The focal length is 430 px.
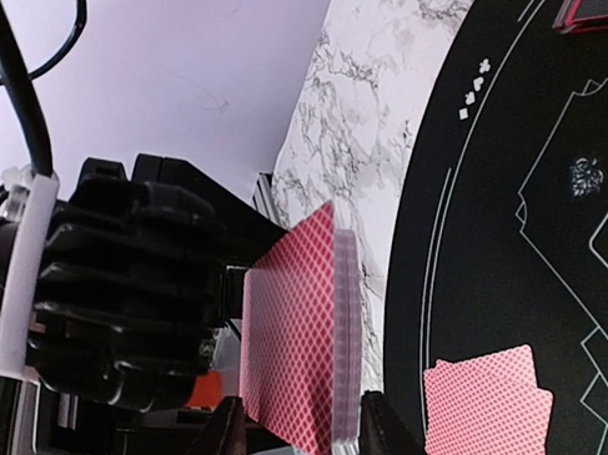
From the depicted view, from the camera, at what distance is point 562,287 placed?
6.77 inches

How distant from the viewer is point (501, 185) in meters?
0.21

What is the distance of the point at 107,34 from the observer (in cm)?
47.9

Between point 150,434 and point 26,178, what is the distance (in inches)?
3.36

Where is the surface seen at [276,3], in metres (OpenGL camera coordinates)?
(-0.035, 0.290, -0.505)

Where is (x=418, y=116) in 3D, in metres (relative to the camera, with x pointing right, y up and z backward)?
(0.083, 0.079, -0.294)

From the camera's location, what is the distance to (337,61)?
43.4cm

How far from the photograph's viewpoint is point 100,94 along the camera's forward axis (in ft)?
1.75

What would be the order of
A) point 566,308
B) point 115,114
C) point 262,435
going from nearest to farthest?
1. point 262,435
2. point 566,308
3. point 115,114

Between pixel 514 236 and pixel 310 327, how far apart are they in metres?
0.14

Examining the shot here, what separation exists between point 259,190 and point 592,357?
57.3 cm

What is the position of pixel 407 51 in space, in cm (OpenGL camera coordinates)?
(8.2, 13.6, -31.0)

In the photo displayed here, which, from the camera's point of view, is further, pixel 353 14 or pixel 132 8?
pixel 132 8

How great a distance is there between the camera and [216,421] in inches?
3.22

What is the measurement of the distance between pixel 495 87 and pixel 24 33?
55.5 centimetres

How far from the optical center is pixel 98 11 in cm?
45.5

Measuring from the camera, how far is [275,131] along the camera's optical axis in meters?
0.64

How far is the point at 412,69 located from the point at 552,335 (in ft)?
0.71

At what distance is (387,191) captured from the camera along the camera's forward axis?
327 millimetres

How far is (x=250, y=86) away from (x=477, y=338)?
1.562 feet

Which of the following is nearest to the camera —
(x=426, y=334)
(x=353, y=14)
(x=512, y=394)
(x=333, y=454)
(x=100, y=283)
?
(x=100, y=283)

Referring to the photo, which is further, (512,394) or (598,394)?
(512,394)

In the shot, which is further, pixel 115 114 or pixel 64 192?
pixel 64 192
